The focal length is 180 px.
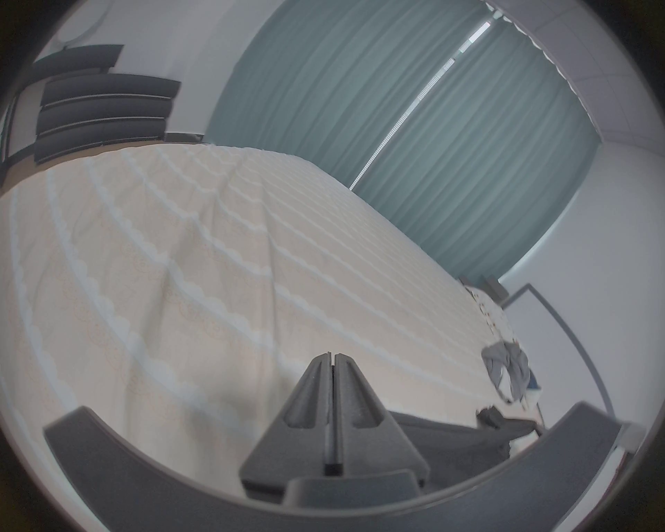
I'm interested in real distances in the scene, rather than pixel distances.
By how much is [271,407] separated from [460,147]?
175.5cm

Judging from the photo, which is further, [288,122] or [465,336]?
[288,122]

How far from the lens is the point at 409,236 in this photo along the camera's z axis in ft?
4.94

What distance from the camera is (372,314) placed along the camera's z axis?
29.7cm

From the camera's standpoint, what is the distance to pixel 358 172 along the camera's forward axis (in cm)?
136.9

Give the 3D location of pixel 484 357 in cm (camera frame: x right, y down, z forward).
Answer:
(53.5, 31.9, 46.7)

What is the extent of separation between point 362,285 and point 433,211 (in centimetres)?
138.6

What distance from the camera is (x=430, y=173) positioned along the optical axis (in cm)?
122.0

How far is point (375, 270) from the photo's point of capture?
427 mm

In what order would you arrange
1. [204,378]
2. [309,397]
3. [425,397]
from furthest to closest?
[425,397] → [204,378] → [309,397]

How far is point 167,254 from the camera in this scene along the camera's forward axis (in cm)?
14.9

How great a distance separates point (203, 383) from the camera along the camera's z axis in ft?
0.34

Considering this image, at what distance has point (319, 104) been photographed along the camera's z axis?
118.0 centimetres

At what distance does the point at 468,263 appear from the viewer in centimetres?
148.8

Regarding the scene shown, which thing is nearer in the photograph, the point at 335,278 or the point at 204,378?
the point at 204,378

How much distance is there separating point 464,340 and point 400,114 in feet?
5.03

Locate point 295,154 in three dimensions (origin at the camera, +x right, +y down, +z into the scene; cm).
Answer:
(-32.5, -100.0, 143.5)

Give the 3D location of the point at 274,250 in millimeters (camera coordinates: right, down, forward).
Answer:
(-86, -23, 265)

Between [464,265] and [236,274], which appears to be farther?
[464,265]

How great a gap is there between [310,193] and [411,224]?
1.18m

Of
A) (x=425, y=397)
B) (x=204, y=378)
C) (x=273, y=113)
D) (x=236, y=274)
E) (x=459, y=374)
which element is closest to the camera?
(x=204, y=378)

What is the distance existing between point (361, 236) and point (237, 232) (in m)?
0.38

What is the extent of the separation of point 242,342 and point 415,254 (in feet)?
2.90
